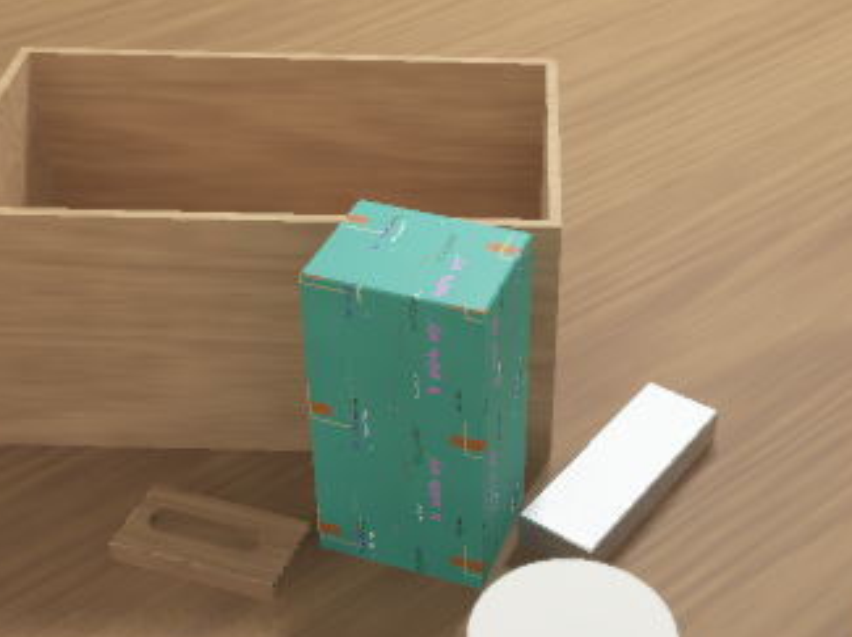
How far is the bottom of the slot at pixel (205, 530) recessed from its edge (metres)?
0.005
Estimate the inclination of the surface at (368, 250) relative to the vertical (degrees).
90
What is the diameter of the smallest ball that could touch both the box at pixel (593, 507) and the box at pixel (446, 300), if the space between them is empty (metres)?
0.004
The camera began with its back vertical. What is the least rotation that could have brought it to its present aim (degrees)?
37
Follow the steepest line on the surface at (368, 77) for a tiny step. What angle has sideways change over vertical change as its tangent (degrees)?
0
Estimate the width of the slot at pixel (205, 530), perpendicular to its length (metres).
0.011
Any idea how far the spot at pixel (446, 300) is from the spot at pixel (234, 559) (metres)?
0.134
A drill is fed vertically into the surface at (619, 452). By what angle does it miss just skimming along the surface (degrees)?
90
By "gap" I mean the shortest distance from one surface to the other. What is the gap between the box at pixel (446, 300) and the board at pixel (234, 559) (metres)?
0.004
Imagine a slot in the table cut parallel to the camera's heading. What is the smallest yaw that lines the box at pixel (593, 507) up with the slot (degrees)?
38
